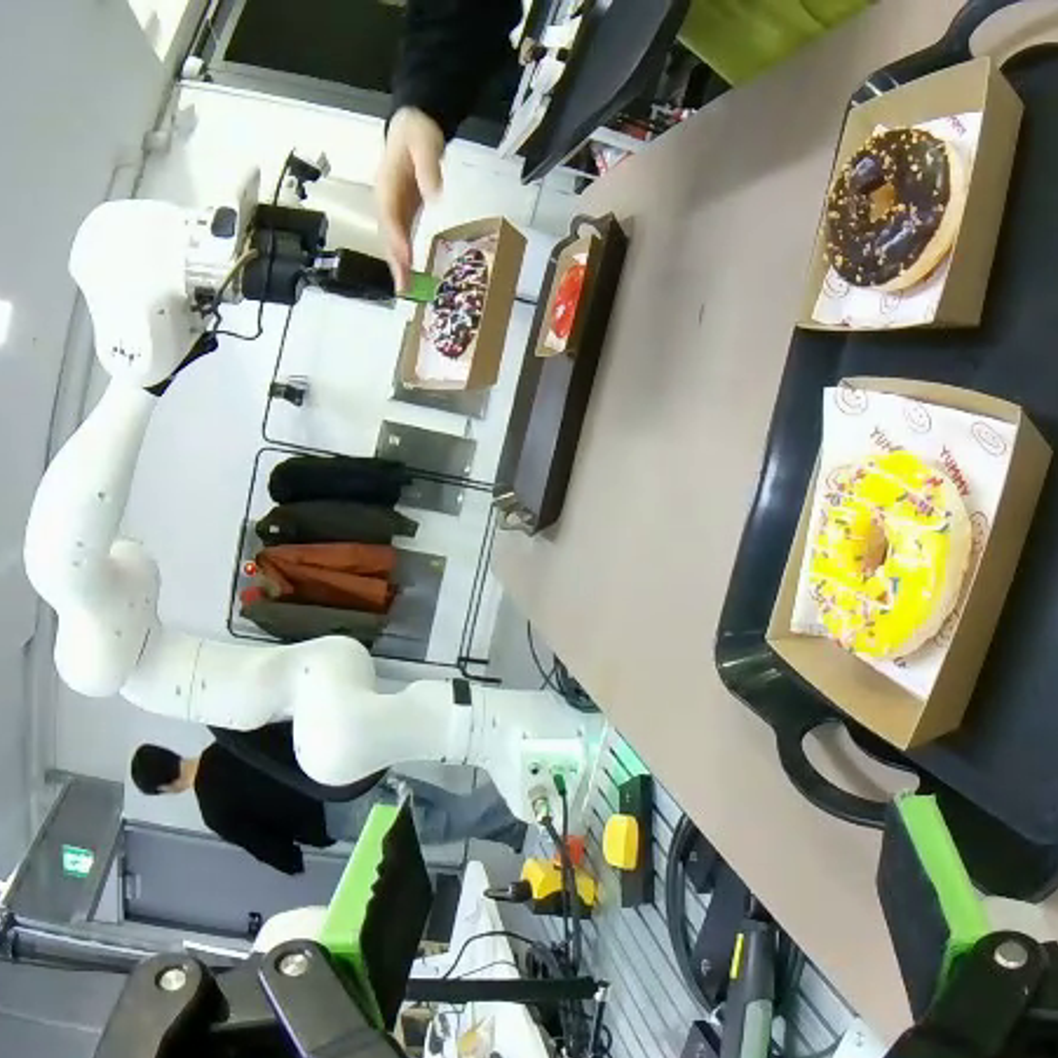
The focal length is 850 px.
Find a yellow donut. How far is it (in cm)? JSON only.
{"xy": [890, 552], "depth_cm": 36.2}
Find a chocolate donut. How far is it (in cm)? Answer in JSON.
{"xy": [899, 193], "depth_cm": 38.8}
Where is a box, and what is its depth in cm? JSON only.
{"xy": [848, 681], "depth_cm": 38.9}
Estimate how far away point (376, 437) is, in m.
4.273
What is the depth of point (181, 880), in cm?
415.9
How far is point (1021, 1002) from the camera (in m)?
0.087
